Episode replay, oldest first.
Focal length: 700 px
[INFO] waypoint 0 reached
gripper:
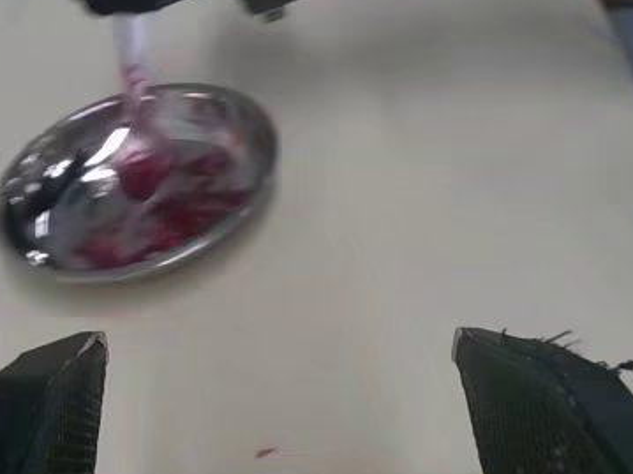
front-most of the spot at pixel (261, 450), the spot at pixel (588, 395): spot at pixel (588, 395)
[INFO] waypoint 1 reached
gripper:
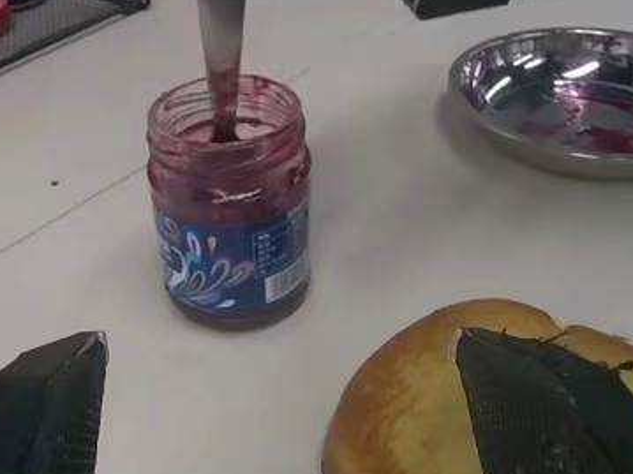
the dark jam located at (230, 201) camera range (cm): 21.6
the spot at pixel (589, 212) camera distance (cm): 31.7
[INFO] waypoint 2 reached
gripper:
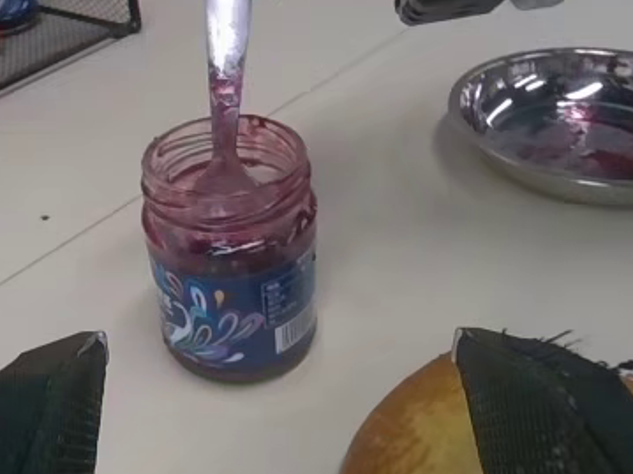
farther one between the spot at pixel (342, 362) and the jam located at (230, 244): spot at pixel (342, 362)
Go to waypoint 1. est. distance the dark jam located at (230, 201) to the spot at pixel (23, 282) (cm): 11.6
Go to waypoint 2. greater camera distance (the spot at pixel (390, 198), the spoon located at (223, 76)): spot at pixel (390, 198)
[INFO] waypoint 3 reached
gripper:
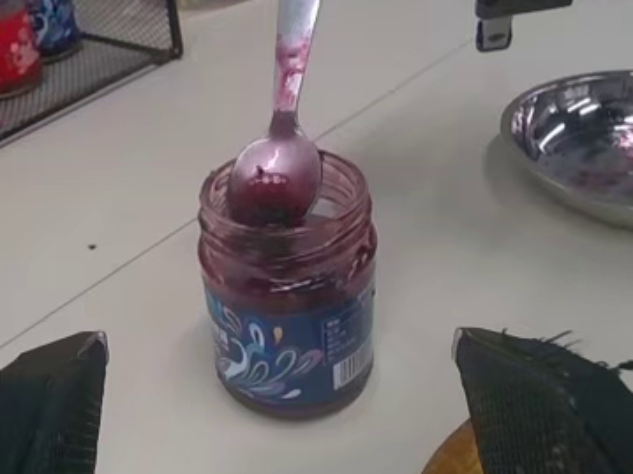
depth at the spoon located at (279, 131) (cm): 21.8
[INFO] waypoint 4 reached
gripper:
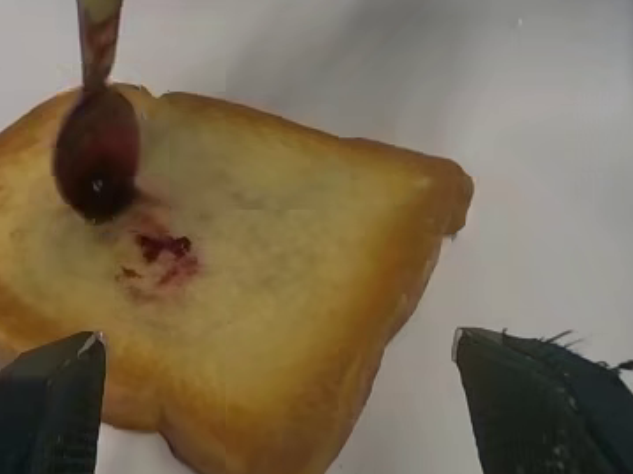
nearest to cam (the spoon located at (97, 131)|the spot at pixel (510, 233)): spoon located at (97, 131)
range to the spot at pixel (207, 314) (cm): 16.7
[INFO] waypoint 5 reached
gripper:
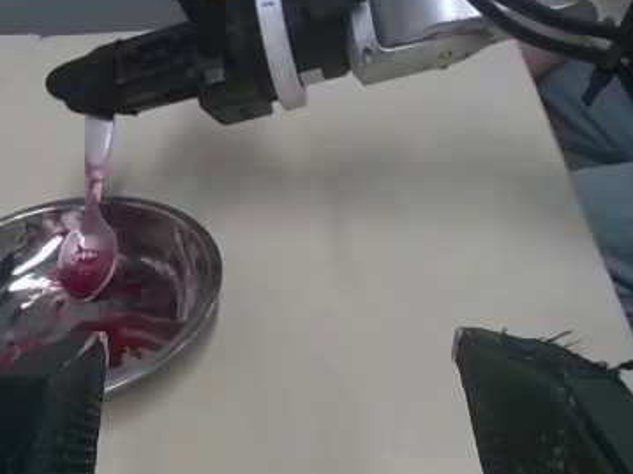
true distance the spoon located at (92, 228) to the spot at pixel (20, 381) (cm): 25.6
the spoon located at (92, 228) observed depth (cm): 31.8
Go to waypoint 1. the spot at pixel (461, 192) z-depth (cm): 32.8
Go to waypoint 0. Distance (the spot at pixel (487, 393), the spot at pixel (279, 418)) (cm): 14.9
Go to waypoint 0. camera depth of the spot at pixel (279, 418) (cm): 23.6
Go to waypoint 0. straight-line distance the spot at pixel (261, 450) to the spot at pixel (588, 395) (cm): 16.7
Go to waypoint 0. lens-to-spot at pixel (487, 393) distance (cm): 9.7
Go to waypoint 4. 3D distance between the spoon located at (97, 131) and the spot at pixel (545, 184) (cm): 13.8
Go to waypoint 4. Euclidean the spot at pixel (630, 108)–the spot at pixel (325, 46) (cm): 11.0
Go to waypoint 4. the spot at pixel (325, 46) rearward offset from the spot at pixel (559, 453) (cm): 20.1
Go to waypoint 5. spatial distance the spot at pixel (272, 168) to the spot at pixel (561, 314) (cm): 17.2
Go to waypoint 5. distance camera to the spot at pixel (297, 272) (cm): 32.0
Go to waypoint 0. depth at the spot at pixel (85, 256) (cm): 30.0
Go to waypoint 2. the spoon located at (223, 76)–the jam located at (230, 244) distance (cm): 5.3
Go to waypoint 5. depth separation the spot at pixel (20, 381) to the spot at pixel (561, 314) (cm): 22.3
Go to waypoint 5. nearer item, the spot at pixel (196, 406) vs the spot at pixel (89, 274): spot at pixel (196, 406)
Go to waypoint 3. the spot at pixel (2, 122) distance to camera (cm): 43.6
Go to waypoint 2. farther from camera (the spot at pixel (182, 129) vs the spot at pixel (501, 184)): spot at pixel (501, 184)
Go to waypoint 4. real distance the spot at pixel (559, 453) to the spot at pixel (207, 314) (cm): 10.4
